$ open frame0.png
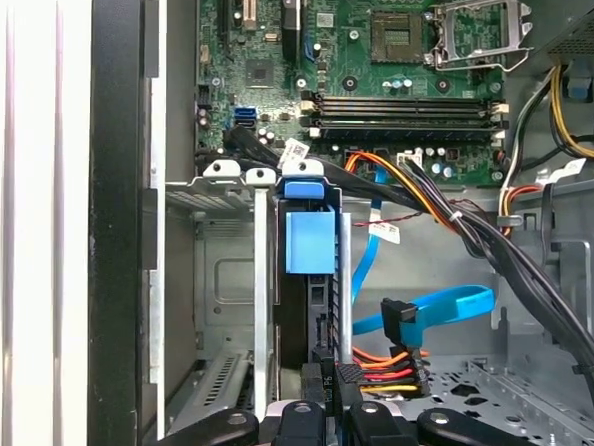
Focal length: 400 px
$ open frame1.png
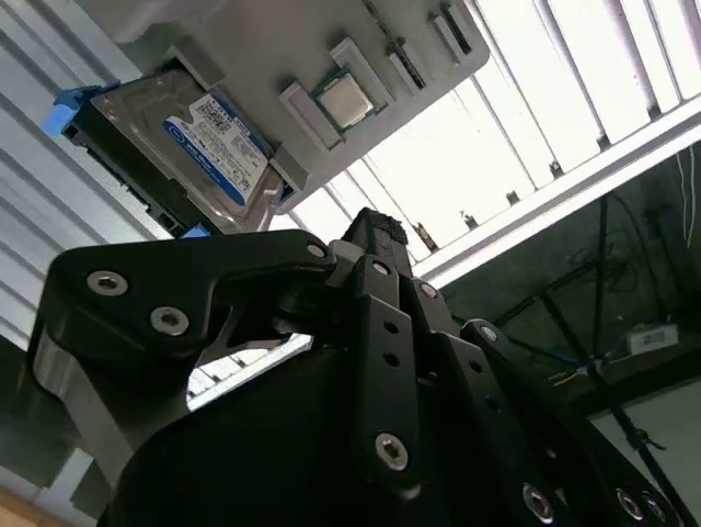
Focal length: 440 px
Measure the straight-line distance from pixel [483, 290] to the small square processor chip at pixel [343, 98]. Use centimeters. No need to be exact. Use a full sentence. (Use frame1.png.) Pixel [483, 290] and the small square processor chip at pixel [343, 98] sit about 120 centimetres from each other.
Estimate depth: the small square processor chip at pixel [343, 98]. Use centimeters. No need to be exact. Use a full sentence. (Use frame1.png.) The small square processor chip at pixel [343, 98] is at a depth of 31 centimetres.
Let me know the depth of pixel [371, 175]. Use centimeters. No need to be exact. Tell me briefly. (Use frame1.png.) Along the camera's viewing axis, pixel [371, 175] is 36 centimetres out.
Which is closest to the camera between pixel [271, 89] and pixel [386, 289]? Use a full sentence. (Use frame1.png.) Between pixel [271, 89] and pixel [386, 289], the lens is nearest to pixel [386, 289].
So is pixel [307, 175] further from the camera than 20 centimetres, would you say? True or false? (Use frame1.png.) true
